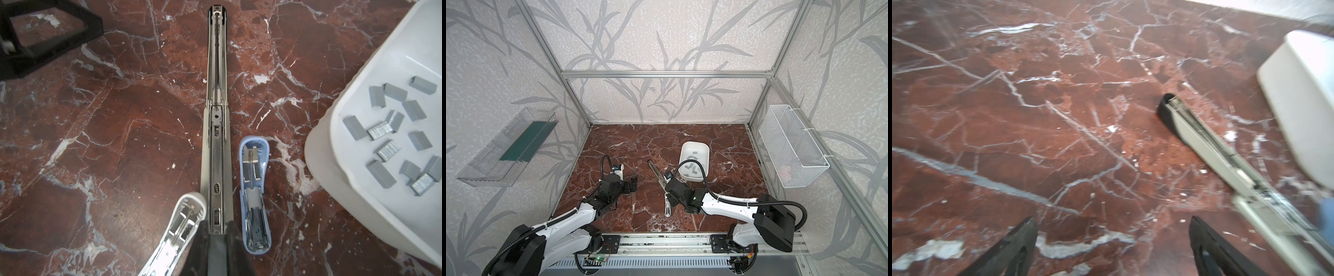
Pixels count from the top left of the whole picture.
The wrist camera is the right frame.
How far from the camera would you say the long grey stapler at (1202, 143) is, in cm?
18.2 cm
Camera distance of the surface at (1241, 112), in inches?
9.9 in
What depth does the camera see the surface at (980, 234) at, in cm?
13.3 cm
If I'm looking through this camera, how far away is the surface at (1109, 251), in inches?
5.6 in
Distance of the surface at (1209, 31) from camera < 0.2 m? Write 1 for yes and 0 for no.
0
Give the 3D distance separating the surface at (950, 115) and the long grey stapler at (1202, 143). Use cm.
29.0 cm
